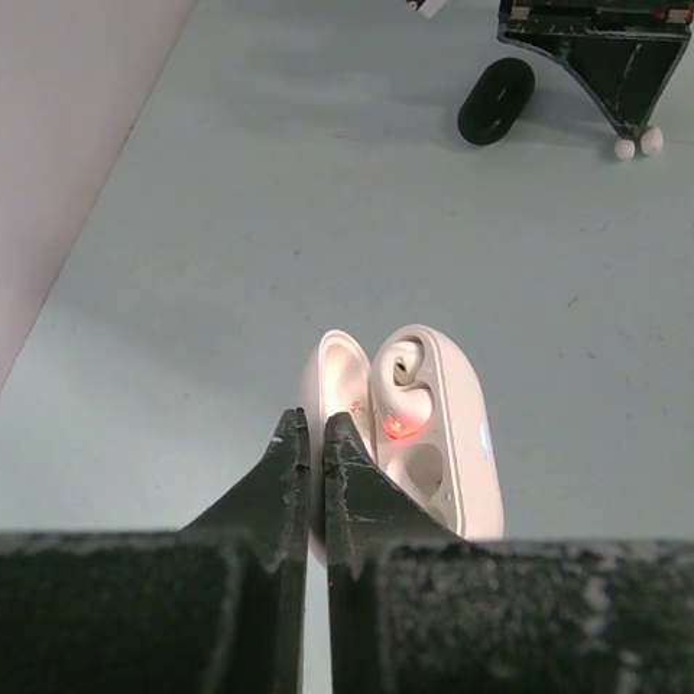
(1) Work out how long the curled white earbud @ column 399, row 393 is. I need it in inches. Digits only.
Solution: 0.9
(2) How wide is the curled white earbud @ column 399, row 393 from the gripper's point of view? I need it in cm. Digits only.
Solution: 1.3
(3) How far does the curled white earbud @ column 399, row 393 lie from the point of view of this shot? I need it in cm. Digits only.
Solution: 15.3
